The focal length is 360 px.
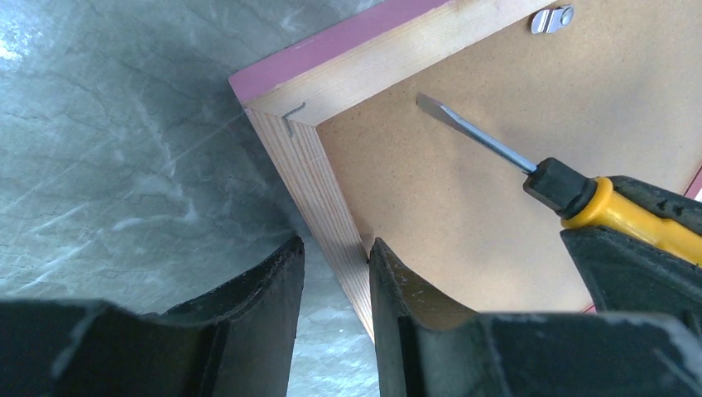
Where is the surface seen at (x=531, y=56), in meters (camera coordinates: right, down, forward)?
(0.070, -0.055, 0.136)

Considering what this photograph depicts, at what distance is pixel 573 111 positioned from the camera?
0.557 feet

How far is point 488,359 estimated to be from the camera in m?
0.032

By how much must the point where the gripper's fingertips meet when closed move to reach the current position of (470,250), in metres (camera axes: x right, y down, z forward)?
(0.076, 0.011, 0.057)

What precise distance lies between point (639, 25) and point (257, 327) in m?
0.195

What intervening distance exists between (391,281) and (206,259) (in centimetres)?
7.6

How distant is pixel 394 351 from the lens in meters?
0.067

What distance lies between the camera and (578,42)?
0.468 feet

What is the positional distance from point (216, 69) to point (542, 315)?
0.316 feet

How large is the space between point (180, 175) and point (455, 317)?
3.51 inches

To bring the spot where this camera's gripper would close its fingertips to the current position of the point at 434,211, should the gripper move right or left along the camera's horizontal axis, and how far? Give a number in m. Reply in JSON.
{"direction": "right", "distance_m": 0.045}

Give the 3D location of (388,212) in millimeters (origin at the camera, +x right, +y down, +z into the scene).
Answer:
(16, 5, 152)

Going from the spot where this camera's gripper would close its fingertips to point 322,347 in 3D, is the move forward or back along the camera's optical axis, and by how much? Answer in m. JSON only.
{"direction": "forward", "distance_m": 0.063}

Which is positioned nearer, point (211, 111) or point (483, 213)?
point (211, 111)

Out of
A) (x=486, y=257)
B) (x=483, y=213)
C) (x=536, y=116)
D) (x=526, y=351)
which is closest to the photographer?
(x=526, y=351)

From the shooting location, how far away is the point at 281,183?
13.0 centimetres

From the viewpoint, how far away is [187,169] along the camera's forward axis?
11.0cm

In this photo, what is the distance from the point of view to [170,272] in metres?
0.130

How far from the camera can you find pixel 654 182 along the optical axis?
10.64 inches

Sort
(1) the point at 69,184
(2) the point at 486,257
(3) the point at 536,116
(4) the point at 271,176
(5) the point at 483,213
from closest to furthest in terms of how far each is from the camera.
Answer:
(1) the point at 69,184
(4) the point at 271,176
(3) the point at 536,116
(5) the point at 483,213
(2) the point at 486,257

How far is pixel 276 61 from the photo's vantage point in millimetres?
96

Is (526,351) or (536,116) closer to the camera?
(526,351)

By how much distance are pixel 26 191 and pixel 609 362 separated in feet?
0.413

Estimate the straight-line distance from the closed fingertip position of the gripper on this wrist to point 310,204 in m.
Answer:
0.035

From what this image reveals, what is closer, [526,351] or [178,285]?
[526,351]

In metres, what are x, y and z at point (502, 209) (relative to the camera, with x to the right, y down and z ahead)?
(0.083, 0.005, 0.195)

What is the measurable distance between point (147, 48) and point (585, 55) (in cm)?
16.4
